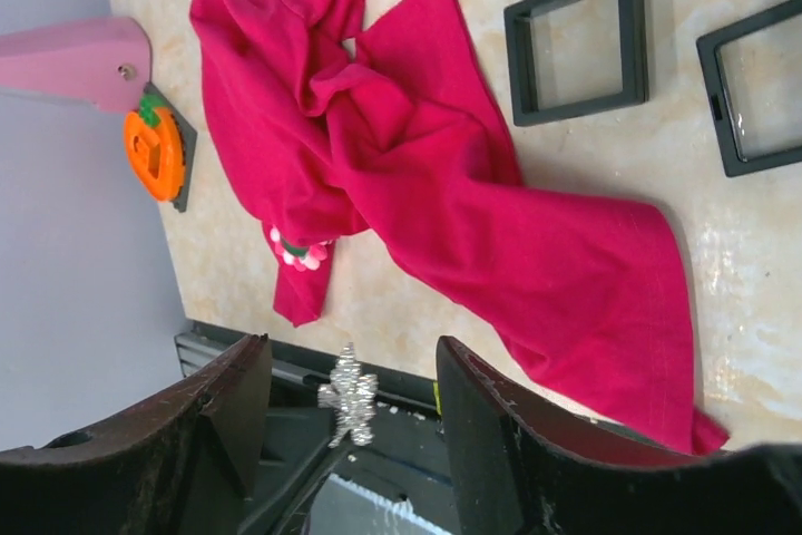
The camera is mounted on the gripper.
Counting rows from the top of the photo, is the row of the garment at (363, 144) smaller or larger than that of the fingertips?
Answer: Smaller.
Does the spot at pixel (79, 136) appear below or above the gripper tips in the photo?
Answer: Above.
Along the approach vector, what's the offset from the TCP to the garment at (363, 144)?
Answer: 216 mm.
